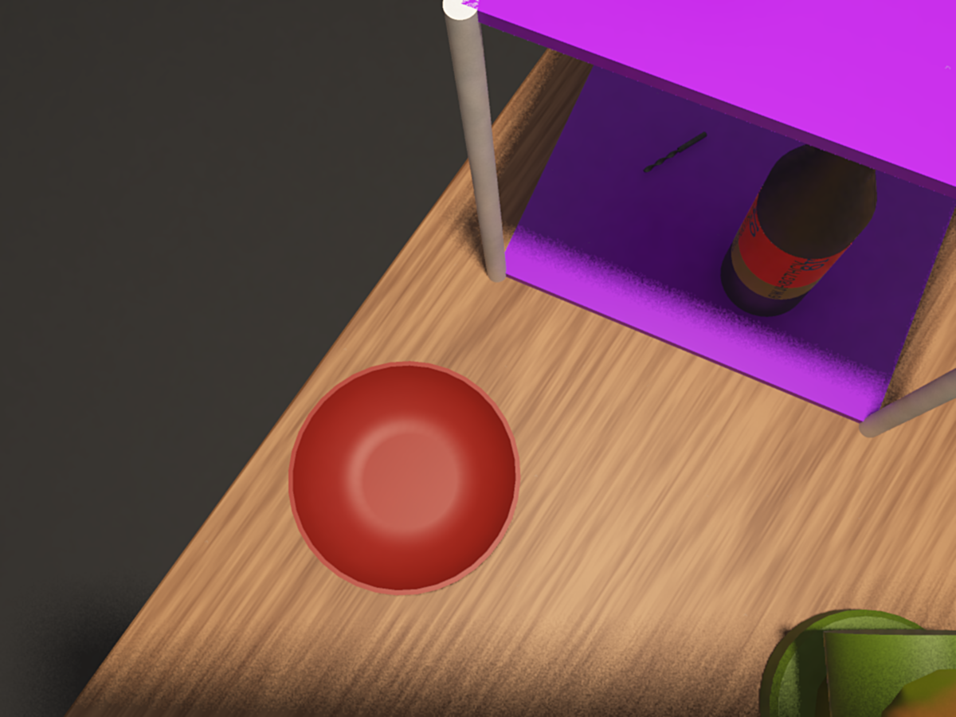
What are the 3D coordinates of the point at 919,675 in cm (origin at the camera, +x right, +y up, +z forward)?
(21.1, -15.2, 45.7)

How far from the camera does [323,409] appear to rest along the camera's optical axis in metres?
0.63

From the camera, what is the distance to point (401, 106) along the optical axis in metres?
1.64

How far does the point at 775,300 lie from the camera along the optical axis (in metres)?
0.62

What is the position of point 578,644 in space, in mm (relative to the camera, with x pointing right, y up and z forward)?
(65, -185, 617)

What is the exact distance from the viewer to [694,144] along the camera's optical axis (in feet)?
2.25

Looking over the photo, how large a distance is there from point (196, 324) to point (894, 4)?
136.0 cm

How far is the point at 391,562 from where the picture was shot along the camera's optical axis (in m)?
0.62

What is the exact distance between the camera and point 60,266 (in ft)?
5.28

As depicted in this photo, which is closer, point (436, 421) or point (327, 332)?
point (436, 421)

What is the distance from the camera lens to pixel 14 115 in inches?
66.34

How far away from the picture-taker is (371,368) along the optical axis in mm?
634

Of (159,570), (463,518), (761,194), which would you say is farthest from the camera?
(159,570)

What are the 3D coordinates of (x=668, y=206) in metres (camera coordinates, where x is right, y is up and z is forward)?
(0.134, 0.107, 0.677)

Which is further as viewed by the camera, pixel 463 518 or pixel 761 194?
pixel 463 518

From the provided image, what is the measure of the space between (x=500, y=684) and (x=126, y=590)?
1032 millimetres

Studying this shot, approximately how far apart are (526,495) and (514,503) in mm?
37

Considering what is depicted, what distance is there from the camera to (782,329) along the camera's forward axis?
0.65m

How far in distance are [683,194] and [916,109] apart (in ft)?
1.08

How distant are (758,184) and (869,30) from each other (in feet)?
1.06

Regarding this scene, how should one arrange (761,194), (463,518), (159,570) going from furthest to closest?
1. (159,570)
2. (463,518)
3. (761,194)

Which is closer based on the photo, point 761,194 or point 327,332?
point 761,194

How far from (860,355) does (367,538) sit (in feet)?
1.15
